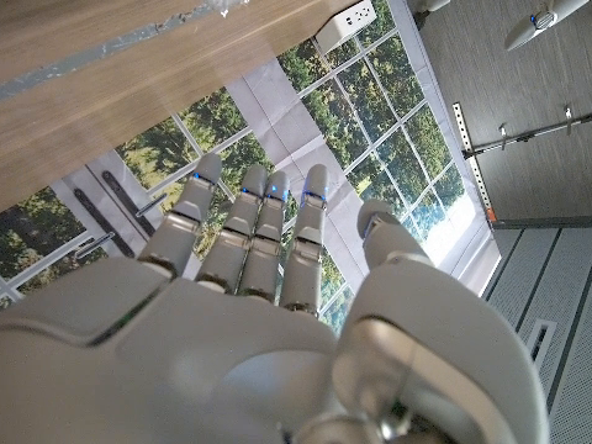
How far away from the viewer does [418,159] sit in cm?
80.4

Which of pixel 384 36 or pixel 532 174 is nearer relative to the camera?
pixel 384 36

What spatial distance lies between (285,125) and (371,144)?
0.251 metres

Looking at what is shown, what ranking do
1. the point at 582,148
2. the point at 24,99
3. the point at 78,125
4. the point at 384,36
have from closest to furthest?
1. the point at 24,99
2. the point at 78,125
3. the point at 384,36
4. the point at 582,148

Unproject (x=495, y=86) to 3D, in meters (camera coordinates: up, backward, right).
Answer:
(0.714, -1.590, 1.144)

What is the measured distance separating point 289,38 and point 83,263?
0.515 metres

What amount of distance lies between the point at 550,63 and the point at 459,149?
40.67 inches

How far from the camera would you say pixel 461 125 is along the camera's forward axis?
1819mm

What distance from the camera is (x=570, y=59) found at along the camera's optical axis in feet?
4.387

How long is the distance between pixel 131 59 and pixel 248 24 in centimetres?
16.7

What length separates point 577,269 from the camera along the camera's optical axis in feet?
4.911

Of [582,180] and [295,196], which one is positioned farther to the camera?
[582,180]

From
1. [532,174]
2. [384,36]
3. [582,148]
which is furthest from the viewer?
[532,174]

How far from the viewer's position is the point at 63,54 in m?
0.202

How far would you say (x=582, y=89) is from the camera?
136.2cm

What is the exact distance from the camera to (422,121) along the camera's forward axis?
818 millimetres

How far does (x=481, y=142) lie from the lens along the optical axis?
180.0 centimetres

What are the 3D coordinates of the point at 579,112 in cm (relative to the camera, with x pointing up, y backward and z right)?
(51.6, -141.5, 145.4)

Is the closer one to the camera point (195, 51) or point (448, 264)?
point (195, 51)

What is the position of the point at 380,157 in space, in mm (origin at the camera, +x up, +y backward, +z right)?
(159, -737, 226)

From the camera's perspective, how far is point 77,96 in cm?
25.8

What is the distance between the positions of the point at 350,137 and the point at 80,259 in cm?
59.7

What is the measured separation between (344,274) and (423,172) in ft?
1.287
